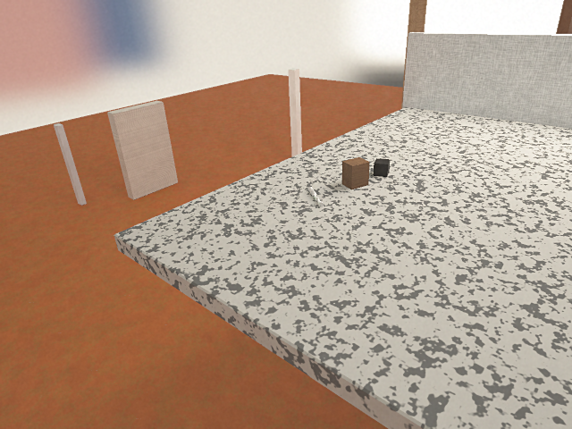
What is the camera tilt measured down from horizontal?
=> 28 degrees
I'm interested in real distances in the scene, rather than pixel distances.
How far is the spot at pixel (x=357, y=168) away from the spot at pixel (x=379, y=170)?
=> 7.2 cm
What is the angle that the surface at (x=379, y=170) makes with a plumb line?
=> 0 degrees
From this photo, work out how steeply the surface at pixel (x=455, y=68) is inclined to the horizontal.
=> 90 degrees
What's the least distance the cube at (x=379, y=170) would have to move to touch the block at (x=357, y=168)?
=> 3.2 cm
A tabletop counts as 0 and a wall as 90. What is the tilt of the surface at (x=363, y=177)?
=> 90 degrees
